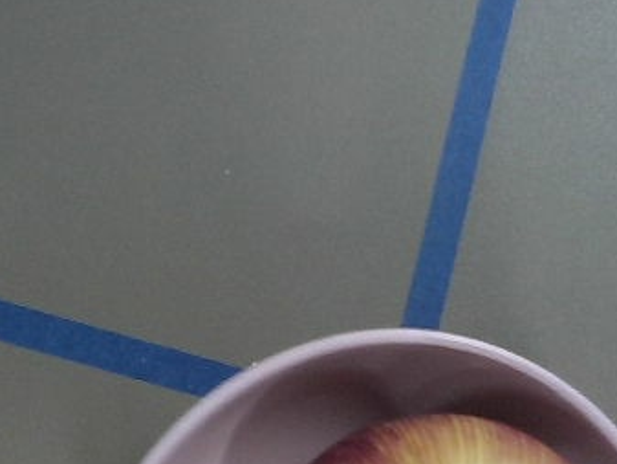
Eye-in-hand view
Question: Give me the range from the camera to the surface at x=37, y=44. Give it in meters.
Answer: 0.232 m

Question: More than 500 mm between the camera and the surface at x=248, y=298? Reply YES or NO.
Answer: NO

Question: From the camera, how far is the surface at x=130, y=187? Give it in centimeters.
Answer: 22.7 cm

